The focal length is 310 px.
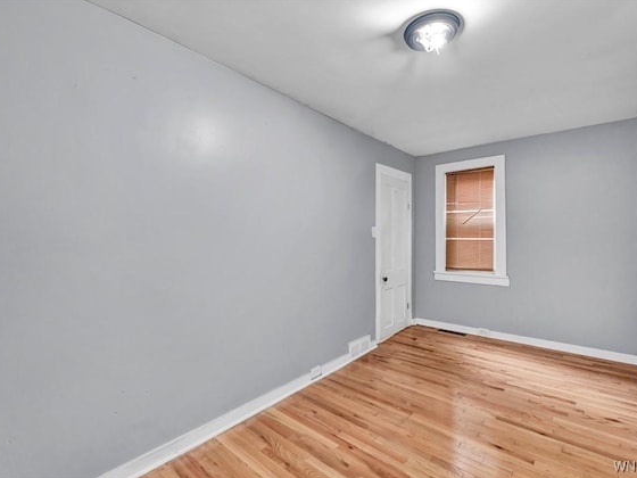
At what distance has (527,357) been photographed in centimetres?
336

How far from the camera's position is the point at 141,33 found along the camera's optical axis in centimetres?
177

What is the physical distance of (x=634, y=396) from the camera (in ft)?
8.40

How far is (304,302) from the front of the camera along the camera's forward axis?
109 inches

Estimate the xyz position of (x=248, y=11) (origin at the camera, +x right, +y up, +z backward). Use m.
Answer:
(-0.37, 1.21, -1.66)

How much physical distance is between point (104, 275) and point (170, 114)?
1009mm

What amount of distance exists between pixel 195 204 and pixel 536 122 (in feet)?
11.3

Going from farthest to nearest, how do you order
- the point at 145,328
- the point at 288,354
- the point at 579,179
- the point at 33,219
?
the point at 579,179
the point at 288,354
the point at 145,328
the point at 33,219

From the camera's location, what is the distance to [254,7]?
1.62 metres

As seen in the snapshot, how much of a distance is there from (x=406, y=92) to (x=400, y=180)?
177 centimetres

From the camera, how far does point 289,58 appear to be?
6.85 ft

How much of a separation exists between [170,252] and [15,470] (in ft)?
3.81

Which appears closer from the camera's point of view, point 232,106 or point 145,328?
point 145,328

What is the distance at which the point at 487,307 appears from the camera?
4024 millimetres

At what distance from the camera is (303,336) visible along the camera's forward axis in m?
2.76

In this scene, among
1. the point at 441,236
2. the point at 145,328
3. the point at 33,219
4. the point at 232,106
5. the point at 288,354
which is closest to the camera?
the point at 33,219

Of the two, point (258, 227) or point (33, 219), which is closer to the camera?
point (33, 219)

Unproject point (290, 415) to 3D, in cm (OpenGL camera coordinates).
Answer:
(-21, -132, -231)

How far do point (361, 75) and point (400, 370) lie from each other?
2.68 metres

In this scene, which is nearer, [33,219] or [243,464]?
[33,219]

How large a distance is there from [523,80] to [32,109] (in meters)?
3.07

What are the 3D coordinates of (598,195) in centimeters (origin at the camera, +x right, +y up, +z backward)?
(299, 47, -332)

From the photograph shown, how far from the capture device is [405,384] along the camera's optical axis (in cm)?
281
